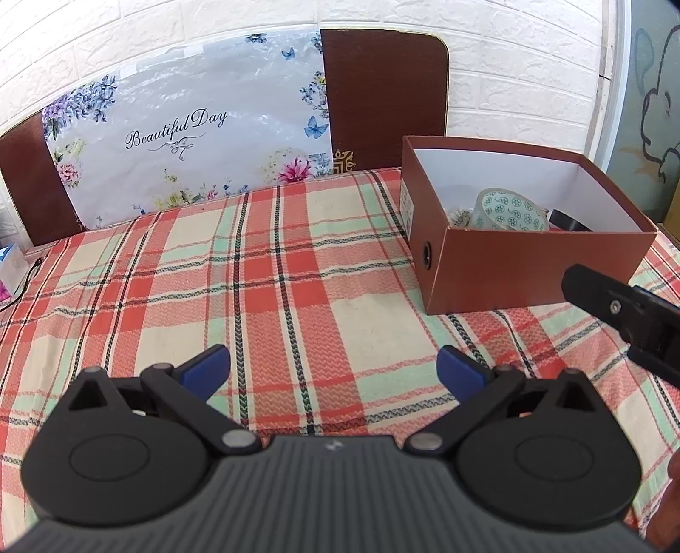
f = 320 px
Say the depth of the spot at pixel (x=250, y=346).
The depth is 26.3 centimetres.

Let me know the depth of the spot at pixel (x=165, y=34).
Around 31.2 centimetres.

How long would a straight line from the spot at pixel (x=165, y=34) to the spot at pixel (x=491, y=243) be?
Around 49.2 centimetres, point to point.

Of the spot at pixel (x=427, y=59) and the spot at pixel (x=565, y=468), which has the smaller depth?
The spot at pixel (x=565, y=468) sits closer.

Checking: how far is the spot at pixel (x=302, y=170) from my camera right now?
48.7 centimetres from the camera.

